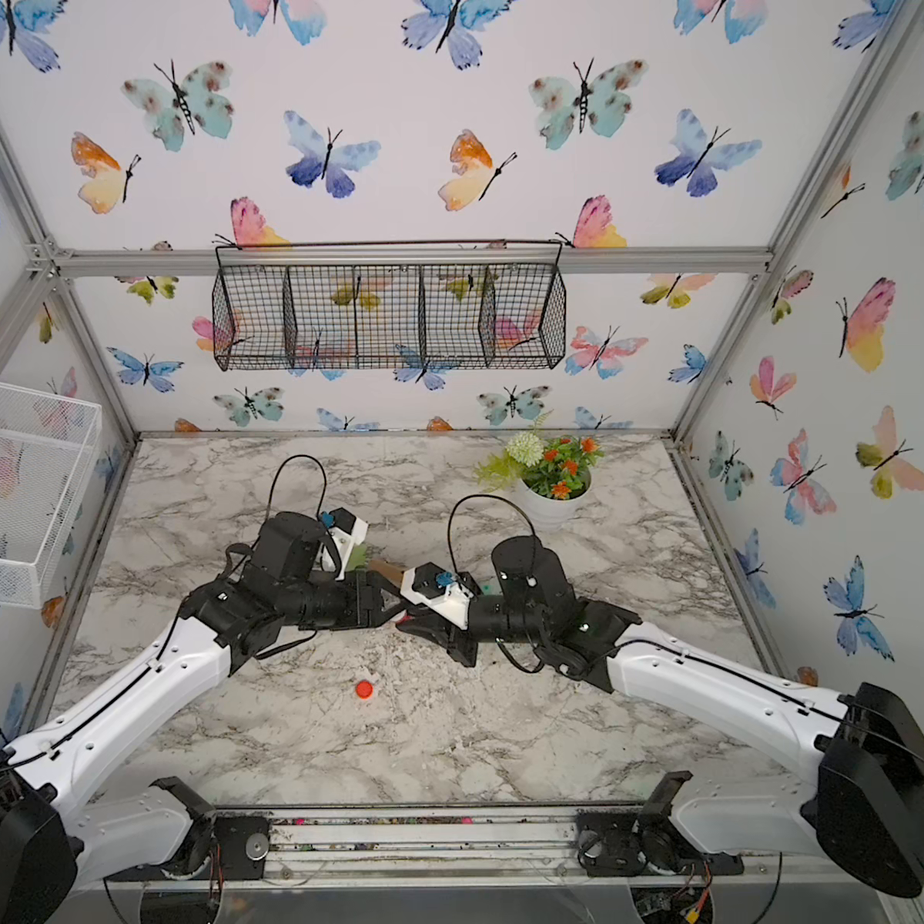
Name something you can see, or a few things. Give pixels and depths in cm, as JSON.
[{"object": "potted flower plant", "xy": [548, 476], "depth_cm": 99.5}]
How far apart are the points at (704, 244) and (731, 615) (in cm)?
61.6
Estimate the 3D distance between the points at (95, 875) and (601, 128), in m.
1.079
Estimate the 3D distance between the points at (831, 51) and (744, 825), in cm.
94.3
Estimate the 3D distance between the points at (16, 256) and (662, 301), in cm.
109.0
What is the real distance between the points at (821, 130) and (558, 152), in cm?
36.4
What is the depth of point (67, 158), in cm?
84.4
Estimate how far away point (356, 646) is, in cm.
93.4
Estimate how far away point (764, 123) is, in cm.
82.0
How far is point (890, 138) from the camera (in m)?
0.747
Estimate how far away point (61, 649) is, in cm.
98.0
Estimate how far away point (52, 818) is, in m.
0.391
